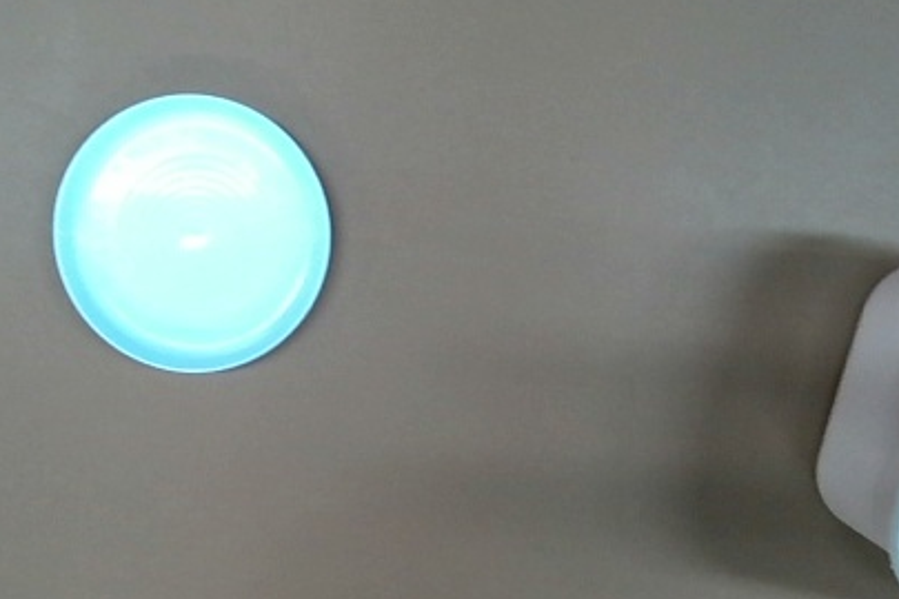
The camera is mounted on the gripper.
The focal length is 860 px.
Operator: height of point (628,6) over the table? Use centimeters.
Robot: Its height is 0.0 cm.
